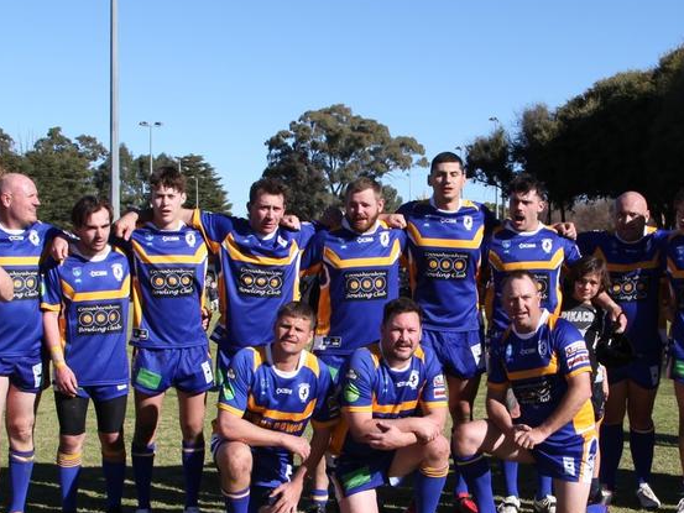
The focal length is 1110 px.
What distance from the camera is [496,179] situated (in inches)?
2541

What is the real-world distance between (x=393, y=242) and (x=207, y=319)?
4.56ft

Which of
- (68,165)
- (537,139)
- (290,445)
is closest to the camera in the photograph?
(290,445)

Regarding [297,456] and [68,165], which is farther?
[68,165]

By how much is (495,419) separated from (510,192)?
1448mm

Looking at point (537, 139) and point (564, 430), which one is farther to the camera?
point (537, 139)

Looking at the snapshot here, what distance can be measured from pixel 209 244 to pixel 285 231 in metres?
0.44

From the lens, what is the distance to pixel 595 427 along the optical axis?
5.97 metres

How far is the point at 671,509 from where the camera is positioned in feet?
20.8

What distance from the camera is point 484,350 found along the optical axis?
22.1ft

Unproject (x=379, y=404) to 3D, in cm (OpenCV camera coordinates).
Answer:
(20, 77, 580)

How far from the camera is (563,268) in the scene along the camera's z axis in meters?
6.56

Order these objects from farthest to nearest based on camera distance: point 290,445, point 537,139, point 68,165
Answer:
point 68,165 > point 537,139 > point 290,445

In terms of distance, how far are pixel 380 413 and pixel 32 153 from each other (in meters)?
71.8

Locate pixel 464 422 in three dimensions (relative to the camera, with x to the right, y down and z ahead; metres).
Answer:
(0.70, 0.96, 6.35)

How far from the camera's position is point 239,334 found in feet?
21.2

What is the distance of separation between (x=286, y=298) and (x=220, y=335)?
1.39 feet

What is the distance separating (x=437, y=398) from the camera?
5.85 metres

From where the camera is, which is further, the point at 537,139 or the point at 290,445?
the point at 537,139

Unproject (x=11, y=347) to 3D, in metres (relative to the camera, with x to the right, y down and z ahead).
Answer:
(-1.72, 0.49, 6.17)

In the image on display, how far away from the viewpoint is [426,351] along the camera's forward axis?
622cm

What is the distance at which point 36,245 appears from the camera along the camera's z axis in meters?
6.25

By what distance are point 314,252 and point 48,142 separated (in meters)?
76.5
